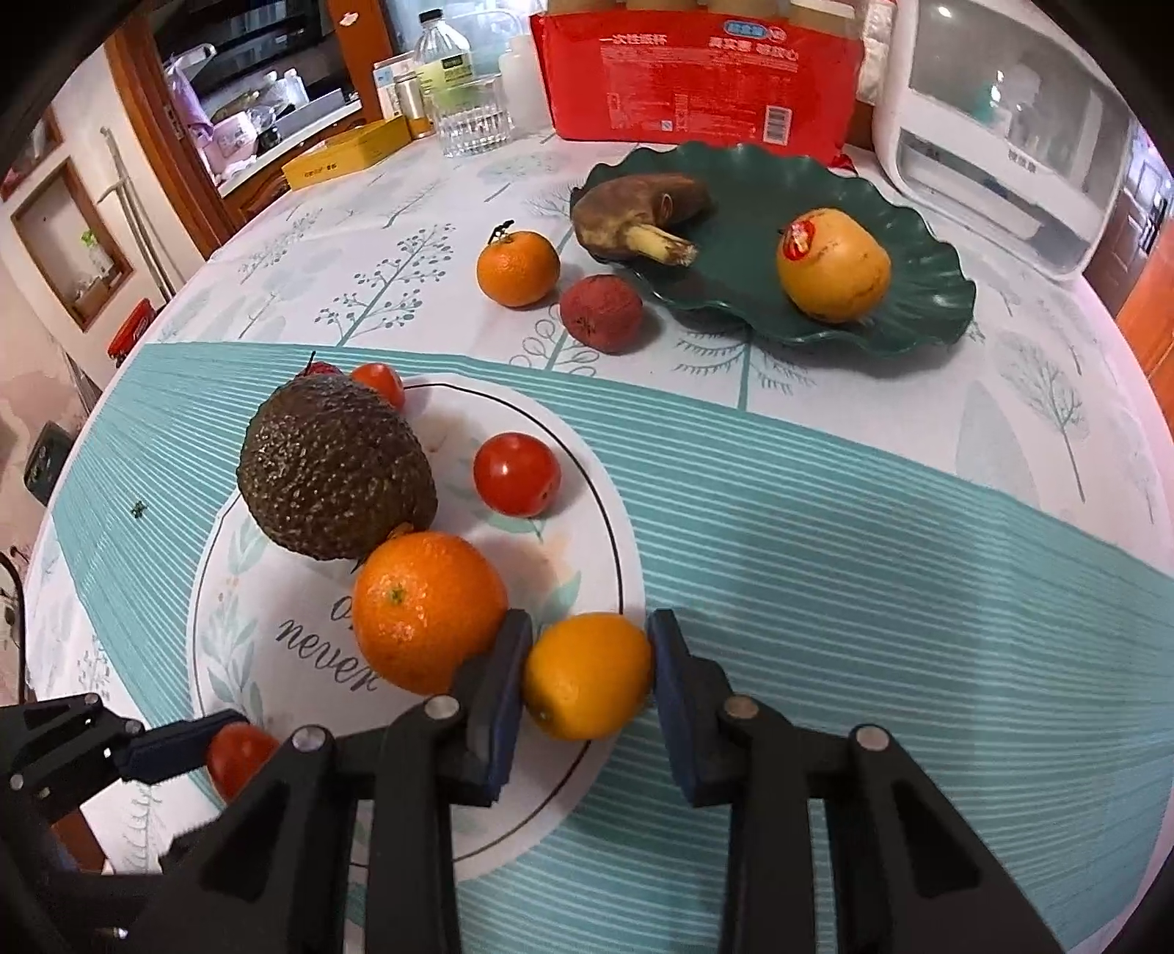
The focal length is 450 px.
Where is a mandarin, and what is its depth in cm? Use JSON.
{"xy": [517, 267], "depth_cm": 18.1}
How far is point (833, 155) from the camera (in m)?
0.280
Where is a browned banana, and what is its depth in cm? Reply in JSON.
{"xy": [646, 209], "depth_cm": 14.9}
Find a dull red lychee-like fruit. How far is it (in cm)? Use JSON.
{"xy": [600, 315], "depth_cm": 16.4}
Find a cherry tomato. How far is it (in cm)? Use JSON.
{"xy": [517, 473], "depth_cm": 13.5}
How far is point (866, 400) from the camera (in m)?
0.162
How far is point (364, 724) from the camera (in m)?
0.122
